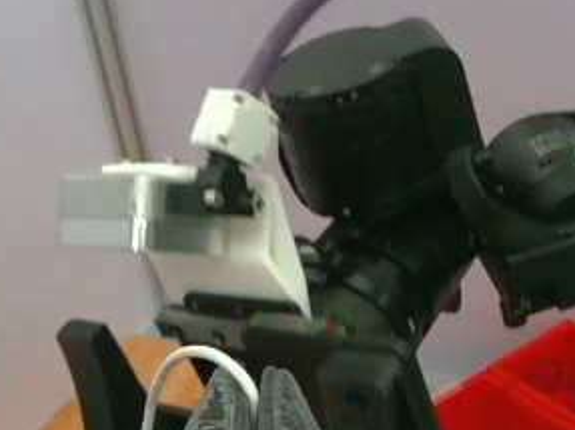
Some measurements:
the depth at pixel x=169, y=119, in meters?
approx. 1.013 meters
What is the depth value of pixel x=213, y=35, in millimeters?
approx. 929 millimeters
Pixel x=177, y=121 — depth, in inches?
approx. 39.8 inches
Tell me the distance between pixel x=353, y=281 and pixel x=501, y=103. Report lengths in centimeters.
approx. 55.1 centimeters
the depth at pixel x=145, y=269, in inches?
approx. 44.3 inches
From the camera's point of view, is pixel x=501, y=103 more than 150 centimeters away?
no
